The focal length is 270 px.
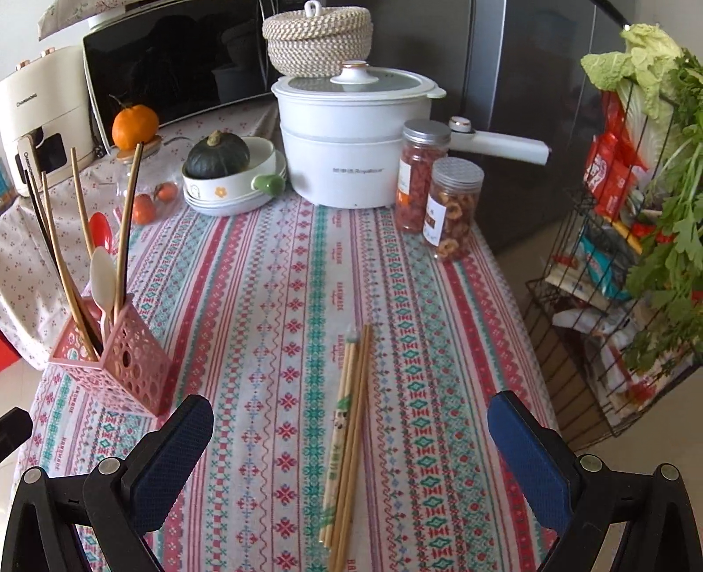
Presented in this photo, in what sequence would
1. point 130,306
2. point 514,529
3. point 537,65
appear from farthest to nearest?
1. point 537,65
2. point 130,306
3. point 514,529

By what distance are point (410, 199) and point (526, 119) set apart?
1.386 ft

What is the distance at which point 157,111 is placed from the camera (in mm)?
461

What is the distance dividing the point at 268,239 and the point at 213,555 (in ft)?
1.26

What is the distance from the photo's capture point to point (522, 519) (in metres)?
0.19

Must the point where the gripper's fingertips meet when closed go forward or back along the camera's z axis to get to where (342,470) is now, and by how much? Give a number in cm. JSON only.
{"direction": "forward", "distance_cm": 10.5}

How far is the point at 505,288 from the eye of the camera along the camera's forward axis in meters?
0.37

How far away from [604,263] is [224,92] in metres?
0.73

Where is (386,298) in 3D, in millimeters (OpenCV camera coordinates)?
(38, 4, 363)

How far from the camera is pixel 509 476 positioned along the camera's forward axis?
21.9cm

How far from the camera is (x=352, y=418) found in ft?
0.87

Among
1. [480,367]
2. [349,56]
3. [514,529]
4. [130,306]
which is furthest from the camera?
[349,56]

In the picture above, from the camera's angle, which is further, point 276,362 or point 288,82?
point 288,82

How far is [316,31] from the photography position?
330mm

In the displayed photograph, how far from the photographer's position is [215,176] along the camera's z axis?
1.385 ft

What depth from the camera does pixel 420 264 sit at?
0.40 metres

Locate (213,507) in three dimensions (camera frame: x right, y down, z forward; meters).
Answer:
(-0.116, 0.176, 0.207)

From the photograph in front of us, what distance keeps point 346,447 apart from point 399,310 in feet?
0.53

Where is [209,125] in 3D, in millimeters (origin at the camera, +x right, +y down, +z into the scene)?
(-308, -366, 575)

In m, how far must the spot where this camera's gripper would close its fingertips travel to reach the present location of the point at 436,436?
0.17

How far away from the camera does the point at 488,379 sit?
28.8 cm

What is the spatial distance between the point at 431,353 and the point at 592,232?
0.30 m

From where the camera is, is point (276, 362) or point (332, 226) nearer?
point (276, 362)

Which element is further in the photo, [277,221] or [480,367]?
[277,221]

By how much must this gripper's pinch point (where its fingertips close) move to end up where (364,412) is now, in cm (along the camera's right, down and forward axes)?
(0.9, 6.7, 14.3)

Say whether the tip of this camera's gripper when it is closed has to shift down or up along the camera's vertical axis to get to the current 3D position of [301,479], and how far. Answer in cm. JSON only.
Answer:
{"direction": "down", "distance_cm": 11.3}

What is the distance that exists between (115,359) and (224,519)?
0.513 feet
